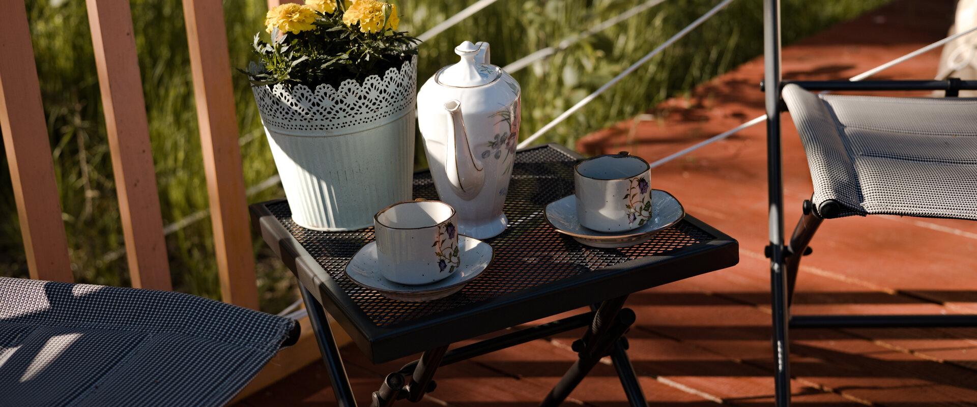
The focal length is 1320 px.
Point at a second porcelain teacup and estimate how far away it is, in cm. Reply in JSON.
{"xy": [417, 241], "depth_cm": 134.2}
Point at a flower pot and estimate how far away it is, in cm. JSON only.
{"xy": [342, 146], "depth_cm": 148.9}
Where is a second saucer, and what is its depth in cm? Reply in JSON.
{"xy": [615, 239], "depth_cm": 144.0}
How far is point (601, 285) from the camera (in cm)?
139.3
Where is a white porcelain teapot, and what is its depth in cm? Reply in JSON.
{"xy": [472, 137], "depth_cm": 143.0}
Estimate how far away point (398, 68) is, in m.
1.508
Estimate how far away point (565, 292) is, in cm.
137.7
